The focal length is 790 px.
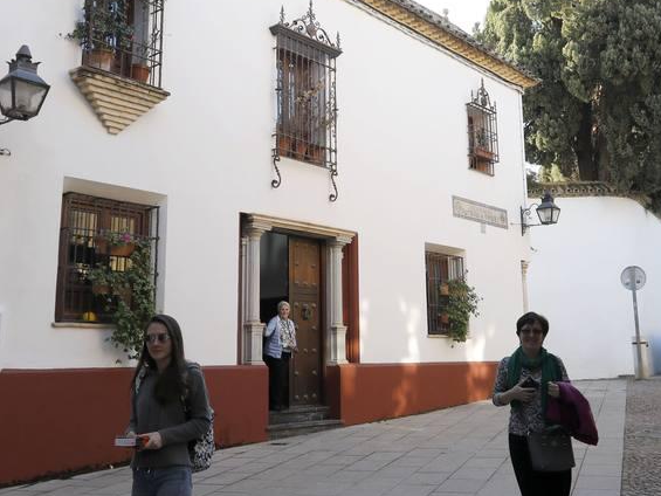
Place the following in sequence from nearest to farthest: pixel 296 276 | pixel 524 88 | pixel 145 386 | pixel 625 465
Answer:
pixel 145 386 → pixel 625 465 → pixel 296 276 → pixel 524 88

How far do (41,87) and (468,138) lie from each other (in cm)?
924

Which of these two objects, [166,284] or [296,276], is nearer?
[166,284]

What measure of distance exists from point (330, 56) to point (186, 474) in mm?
9444

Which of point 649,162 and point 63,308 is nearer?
point 63,308

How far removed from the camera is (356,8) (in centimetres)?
1319

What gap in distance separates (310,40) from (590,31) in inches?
403

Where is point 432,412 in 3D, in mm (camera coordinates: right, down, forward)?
(1751, 2761, 13315)

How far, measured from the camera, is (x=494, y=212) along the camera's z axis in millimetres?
15769

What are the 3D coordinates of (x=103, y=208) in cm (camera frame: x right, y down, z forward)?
(-263, -47, 963)

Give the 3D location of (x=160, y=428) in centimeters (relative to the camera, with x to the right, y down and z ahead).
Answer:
(-86, 93, 424)

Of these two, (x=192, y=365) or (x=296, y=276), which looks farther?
(x=296, y=276)

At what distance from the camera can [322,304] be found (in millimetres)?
12506

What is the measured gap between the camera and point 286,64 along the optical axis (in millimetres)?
11952

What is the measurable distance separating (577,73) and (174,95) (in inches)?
517

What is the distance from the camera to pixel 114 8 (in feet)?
31.9

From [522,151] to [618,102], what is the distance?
492cm

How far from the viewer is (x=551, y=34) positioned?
20.9 metres

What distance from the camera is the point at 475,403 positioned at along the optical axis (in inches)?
570

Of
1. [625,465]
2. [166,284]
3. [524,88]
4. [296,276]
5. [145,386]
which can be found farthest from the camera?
[524,88]

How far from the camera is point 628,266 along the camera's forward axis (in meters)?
19.7

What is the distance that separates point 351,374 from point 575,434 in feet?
24.8

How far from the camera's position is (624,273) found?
1764 centimetres
